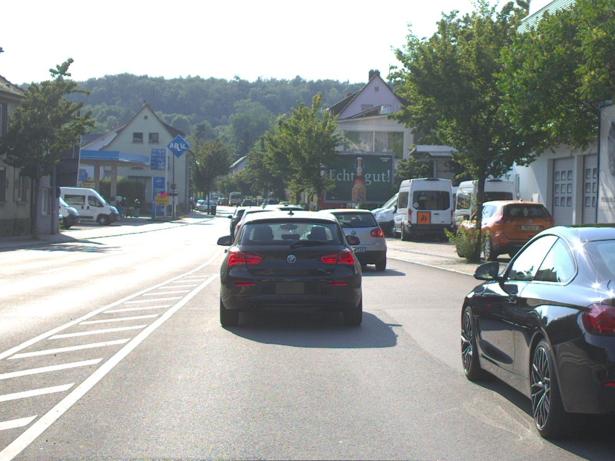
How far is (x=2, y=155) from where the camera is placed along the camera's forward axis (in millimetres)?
58415

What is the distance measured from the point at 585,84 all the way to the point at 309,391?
17.2 meters

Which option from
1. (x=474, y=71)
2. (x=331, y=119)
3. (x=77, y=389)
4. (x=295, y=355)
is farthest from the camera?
(x=331, y=119)

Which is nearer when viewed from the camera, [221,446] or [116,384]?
[221,446]

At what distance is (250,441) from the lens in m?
8.56

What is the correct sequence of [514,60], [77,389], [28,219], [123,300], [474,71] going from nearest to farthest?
[77,389] → [123,300] → [514,60] → [474,71] → [28,219]

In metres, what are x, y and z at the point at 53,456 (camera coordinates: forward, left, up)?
(8.08, 1.56, -1.38)

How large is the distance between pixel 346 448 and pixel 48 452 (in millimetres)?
1878

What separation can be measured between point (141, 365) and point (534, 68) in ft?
53.5

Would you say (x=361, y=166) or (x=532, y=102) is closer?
(x=532, y=102)

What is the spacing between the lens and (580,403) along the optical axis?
25.8 ft

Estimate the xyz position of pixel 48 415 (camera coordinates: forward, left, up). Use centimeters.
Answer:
(981, 192, -137)

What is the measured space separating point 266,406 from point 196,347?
4.16 metres

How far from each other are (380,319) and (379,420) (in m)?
8.16

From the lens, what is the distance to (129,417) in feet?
31.9

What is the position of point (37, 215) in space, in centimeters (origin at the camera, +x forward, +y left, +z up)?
(6379, 1309, 72)

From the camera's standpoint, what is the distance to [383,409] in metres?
10.0

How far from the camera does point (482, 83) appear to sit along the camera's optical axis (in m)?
32.9

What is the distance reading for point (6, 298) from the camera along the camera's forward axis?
70.3 feet

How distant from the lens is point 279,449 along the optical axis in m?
8.44

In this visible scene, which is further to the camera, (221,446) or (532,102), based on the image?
(532,102)

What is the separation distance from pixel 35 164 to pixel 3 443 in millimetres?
49211

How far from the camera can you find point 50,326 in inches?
657
